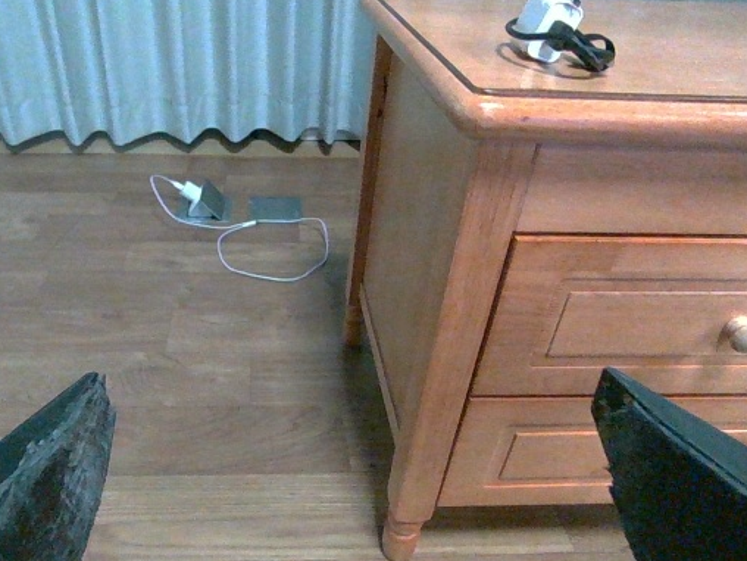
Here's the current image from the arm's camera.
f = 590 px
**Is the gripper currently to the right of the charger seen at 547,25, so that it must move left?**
No.

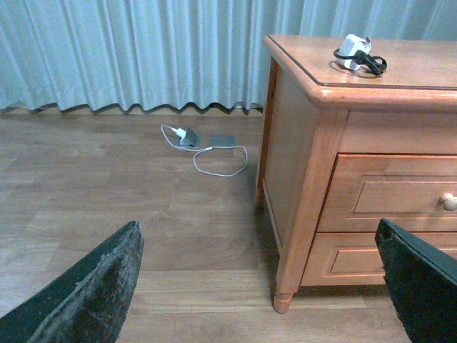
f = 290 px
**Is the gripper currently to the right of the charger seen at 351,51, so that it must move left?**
No.

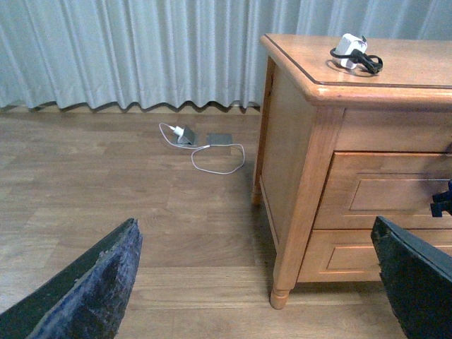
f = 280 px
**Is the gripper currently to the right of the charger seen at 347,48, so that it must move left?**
No.

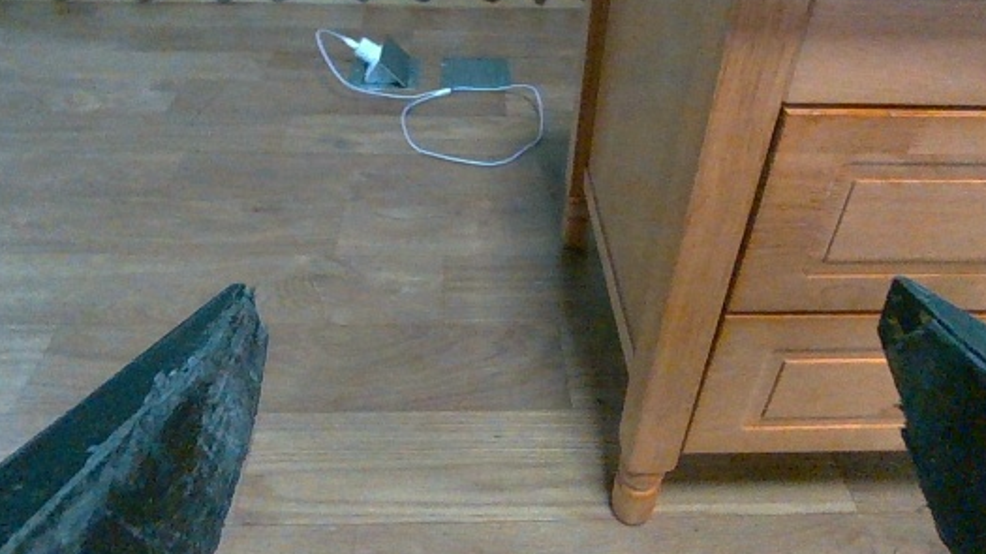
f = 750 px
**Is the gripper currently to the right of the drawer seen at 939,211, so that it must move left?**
No.

